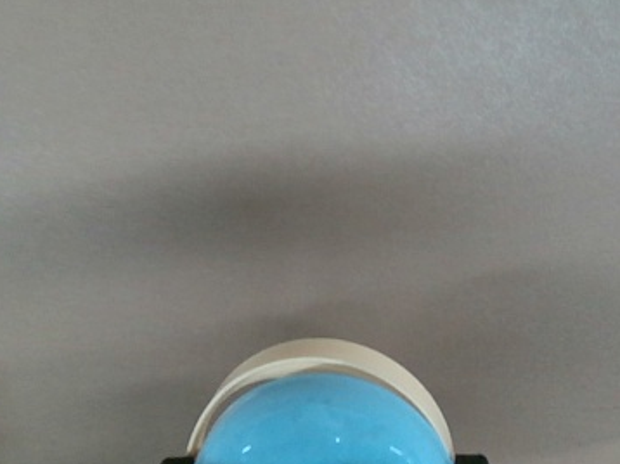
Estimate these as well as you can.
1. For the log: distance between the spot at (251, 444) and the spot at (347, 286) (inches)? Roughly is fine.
Roughly 4 inches in a straight line.
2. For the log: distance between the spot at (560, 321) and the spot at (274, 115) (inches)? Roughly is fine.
Roughly 5 inches in a straight line.
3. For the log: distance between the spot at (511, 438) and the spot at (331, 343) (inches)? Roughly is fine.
Roughly 4 inches in a straight line.
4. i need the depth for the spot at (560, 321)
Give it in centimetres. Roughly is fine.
Looks like 22 centimetres.
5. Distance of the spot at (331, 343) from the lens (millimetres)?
The camera is 158 millimetres from the spot at (331, 343).
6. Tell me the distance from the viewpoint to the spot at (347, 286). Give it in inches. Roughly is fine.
Roughly 9 inches.
